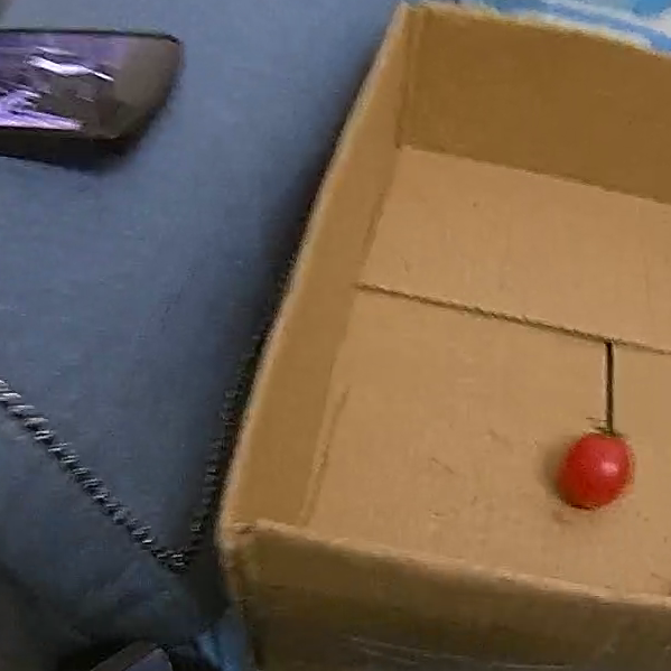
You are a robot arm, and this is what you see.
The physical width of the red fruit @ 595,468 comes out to 3.0 cm.
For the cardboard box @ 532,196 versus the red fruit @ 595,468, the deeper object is the cardboard box.
